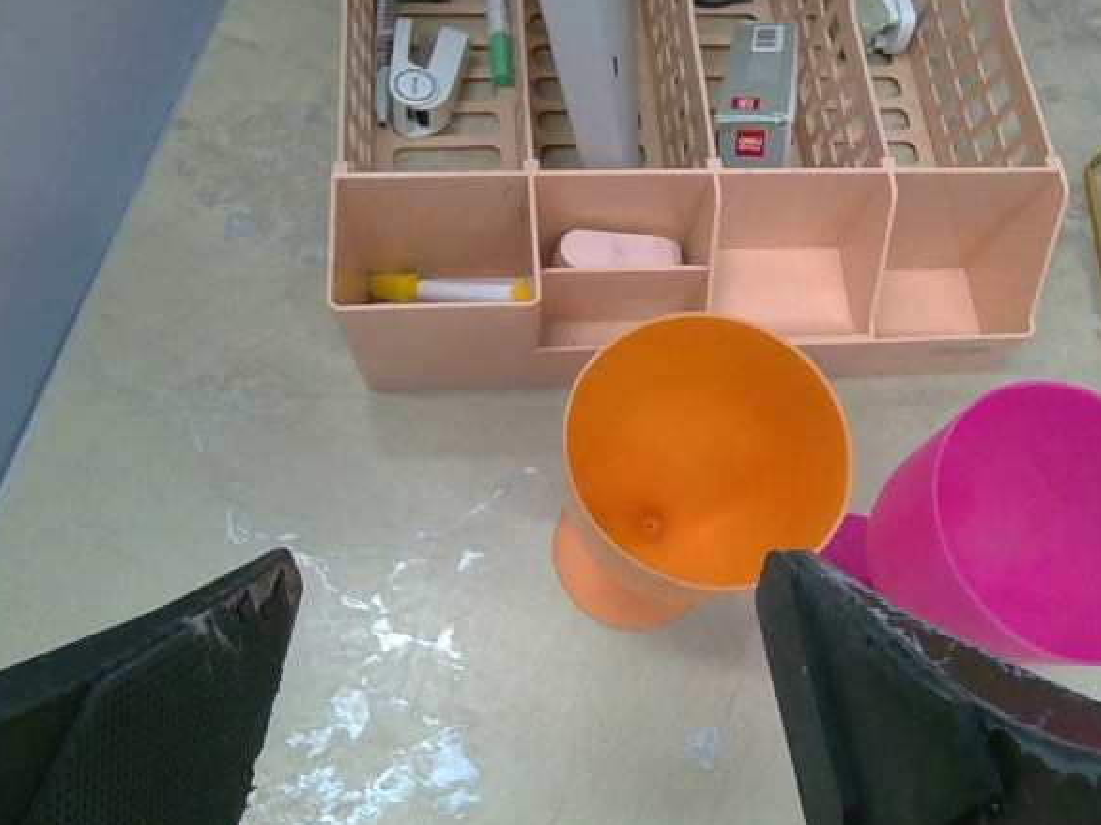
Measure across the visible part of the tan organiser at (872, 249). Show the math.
True span ≈ 32.6 cm
Opposite edges: (332, 176), (1063, 176)
Span in the image = 1063 − 332 = 731 px
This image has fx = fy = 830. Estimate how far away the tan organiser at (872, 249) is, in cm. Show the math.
Distance = focal length × true span / span in the image = 830 × 32.6 / 731 = 37.0 cm
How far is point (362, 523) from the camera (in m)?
0.384
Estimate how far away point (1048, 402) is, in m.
0.254
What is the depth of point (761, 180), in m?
0.363
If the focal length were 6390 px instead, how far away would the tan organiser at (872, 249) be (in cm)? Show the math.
Distance = focal length × true span / span in the image = 6390 × 32.6 / 731 = 285.0 cm
